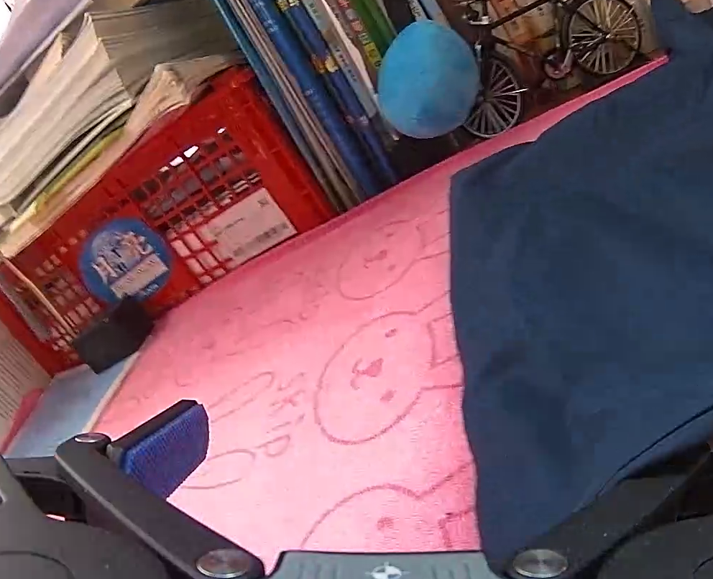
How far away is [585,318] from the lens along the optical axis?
156 mm

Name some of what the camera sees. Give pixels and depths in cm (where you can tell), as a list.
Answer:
- navy jacket [711,243]
- red crate [187,192]: 38.8 cm
- blue plush ball [424,81]: 31.4 cm
- pink rabbit-print towel [316,350]: 27.0 cm
- model bicycle [546,42]: 34.5 cm

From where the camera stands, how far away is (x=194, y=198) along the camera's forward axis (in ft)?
1.27

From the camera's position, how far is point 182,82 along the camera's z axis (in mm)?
277

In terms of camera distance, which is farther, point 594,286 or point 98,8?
point 98,8

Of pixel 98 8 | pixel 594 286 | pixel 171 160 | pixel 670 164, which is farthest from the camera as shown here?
pixel 171 160

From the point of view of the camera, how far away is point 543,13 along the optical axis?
33.7 cm

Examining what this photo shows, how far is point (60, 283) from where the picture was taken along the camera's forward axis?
1.466 feet

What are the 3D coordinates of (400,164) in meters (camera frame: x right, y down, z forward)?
(0.031, -0.089, 0.379)

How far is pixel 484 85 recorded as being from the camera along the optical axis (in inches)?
13.96

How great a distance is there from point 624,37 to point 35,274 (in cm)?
53.2

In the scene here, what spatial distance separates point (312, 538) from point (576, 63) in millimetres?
351

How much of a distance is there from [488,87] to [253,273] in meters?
0.22

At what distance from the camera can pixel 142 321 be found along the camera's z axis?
1.426 ft

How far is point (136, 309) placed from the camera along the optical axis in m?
0.44

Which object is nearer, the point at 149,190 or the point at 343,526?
the point at 343,526

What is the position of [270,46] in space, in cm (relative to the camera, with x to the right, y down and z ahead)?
(-6.1, -16.7, 34.2)

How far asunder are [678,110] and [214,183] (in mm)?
307
